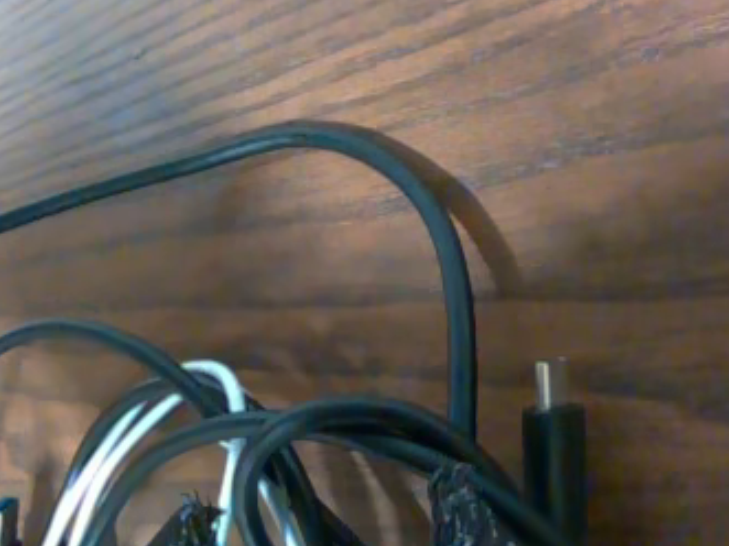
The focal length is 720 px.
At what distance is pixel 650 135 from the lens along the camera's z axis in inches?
4.76

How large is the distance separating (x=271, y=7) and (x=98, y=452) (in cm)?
11.4

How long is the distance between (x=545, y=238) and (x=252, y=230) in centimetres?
6.7

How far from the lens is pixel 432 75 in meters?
0.144

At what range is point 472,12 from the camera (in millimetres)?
141

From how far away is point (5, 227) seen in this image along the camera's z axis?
212 mm

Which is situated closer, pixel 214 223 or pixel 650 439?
pixel 650 439

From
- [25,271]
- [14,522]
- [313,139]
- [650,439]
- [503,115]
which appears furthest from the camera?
[25,271]

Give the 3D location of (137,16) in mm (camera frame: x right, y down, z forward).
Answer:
(-63, -71, 195)

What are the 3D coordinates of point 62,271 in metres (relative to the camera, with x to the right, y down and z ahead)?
(-0.086, 0.000, 0.196)

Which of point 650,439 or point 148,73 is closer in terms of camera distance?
point 650,439

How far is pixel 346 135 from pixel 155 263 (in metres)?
0.062

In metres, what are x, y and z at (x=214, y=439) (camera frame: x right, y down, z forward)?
(-0.029, 0.032, 0.133)

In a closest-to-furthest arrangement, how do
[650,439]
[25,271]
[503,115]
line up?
[650,439] < [503,115] < [25,271]

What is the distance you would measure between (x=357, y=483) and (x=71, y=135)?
134 mm

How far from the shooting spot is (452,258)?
0.434 ft

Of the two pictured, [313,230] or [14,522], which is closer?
[313,230]

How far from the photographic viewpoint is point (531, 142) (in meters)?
0.131

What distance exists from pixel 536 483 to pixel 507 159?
5.7cm

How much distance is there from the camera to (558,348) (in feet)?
0.404

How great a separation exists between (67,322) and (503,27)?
131 mm

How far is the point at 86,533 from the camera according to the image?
154mm

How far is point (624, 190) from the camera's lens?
0.122 m
